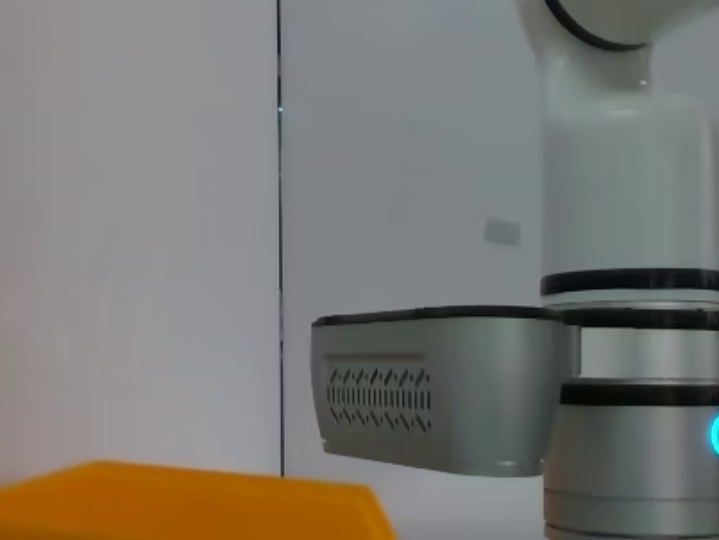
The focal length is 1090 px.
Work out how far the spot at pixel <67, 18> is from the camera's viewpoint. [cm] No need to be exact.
about 70 centimeters
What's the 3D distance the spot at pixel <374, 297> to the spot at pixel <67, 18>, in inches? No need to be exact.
about 14 inches
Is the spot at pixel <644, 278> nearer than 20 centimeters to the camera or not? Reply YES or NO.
NO
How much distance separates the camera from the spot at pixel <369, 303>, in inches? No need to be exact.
about 37 inches
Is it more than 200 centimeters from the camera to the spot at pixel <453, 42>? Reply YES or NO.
NO
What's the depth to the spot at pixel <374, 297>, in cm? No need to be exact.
about 94 centimeters
